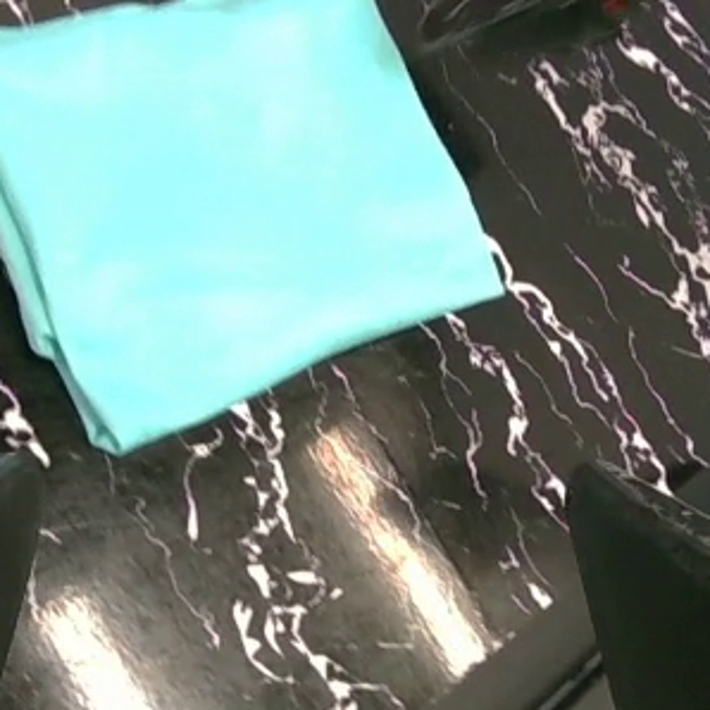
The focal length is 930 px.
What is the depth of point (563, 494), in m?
0.48
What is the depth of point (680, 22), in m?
0.65
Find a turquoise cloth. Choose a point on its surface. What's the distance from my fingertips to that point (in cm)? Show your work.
Where the fingertips would meet: pixel (303, 487), depth ≈ 14.9 cm
Turquoise cloth: pixel (213, 179), depth ≈ 41.7 cm
Ahead = object depth − fingertip depth = 41.7 − 14.9 = 26.8 cm
Right of the fingertips ≈ -4.4 cm
Down from the fingertips ≈ -10.3 cm
Total distance = √(ahead² + right² + down²) = √(26.8² + (-4.4)² + (-10.3)²) = 29.0 cm
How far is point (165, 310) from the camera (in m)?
0.39
